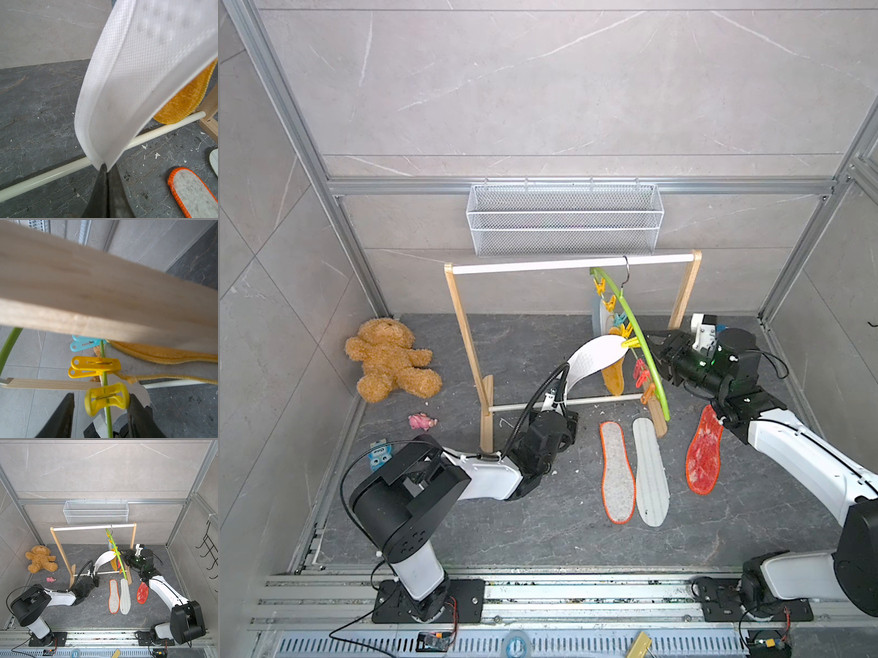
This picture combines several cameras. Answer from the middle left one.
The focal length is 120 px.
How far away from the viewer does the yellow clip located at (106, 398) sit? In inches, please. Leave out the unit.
4.4

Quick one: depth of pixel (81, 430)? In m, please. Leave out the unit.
0.681

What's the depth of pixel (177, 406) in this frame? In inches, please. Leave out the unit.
13.4

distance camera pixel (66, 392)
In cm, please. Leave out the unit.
71.8

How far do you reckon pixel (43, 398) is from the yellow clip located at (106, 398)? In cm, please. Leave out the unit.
73.2

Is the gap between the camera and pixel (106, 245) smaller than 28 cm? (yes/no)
no

